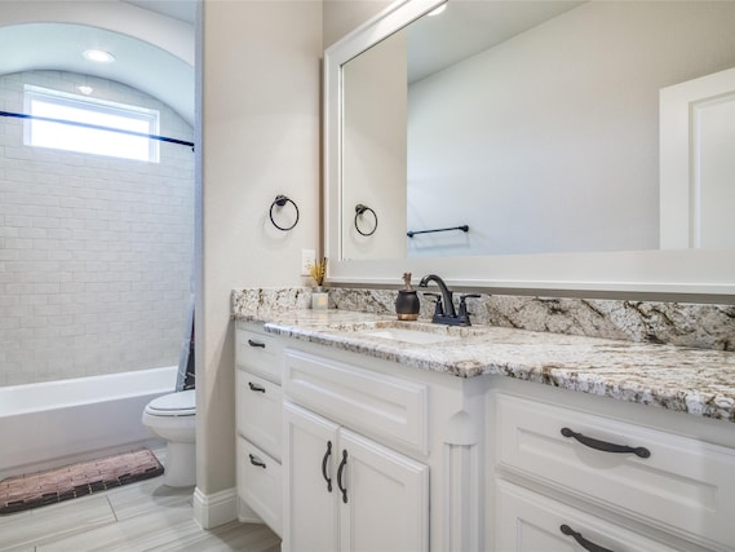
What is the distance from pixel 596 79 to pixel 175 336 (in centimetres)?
341

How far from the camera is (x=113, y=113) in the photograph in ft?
11.2

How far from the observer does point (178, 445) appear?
217 centimetres

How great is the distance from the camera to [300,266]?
7.06 feet

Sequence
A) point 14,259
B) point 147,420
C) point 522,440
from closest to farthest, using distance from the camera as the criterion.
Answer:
point 522,440 → point 147,420 → point 14,259

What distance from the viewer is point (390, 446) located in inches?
41.0

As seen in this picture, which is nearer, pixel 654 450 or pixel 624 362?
pixel 654 450

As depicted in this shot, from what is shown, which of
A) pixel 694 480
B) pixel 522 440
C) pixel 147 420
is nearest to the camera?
pixel 694 480

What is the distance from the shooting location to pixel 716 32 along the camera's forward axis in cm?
106

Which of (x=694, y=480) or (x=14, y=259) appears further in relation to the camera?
(x=14, y=259)

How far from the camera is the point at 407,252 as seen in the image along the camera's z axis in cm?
185

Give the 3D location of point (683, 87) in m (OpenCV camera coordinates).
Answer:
(0.80, -0.47, 1.11)

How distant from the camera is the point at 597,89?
1.29 meters

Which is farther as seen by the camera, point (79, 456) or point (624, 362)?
point (79, 456)

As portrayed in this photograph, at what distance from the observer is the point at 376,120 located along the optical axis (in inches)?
80.7

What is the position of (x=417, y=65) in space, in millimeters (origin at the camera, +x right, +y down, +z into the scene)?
(208, -871, 1822)

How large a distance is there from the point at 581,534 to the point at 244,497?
4.78 ft

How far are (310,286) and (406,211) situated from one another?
0.63 m

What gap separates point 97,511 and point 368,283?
158 centimetres

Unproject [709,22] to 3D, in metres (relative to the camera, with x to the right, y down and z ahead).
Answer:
(0.83, -0.61, 1.07)

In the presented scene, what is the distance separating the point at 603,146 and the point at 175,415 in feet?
6.86

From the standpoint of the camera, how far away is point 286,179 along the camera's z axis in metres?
2.10

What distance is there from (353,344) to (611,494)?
2.00ft
